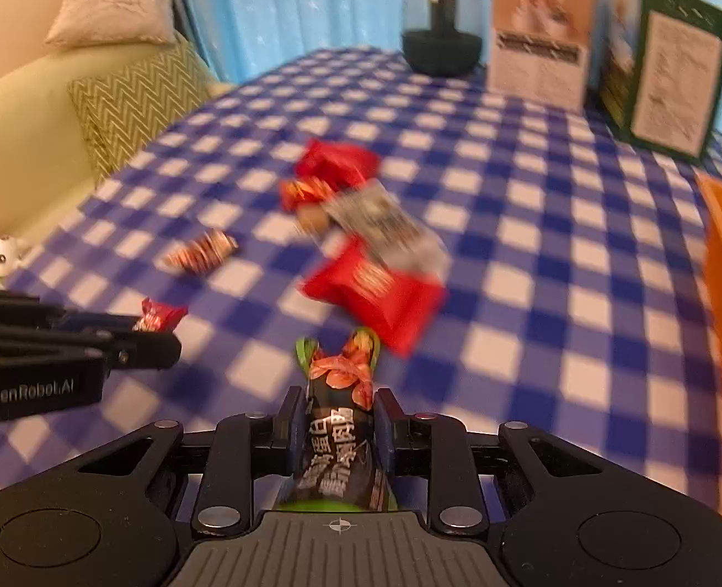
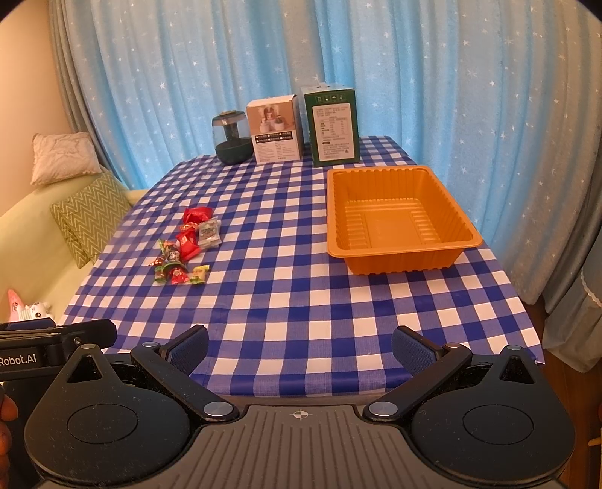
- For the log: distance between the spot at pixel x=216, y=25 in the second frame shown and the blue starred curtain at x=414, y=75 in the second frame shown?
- 0.770 meters
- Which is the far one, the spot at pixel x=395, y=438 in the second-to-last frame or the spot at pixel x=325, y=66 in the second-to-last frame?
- The spot at pixel x=325, y=66 in the second-to-last frame
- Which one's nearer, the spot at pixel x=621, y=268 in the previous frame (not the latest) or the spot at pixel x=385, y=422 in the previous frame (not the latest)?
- The spot at pixel x=385, y=422 in the previous frame (not the latest)
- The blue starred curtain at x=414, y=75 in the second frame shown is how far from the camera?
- 0.782 meters
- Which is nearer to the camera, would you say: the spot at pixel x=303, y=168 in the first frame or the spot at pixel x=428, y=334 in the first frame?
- The spot at pixel x=428, y=334 in the first frame
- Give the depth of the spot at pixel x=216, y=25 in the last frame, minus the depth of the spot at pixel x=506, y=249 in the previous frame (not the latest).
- 0.497 meters
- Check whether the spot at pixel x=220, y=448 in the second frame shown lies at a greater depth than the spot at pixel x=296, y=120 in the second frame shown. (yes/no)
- No
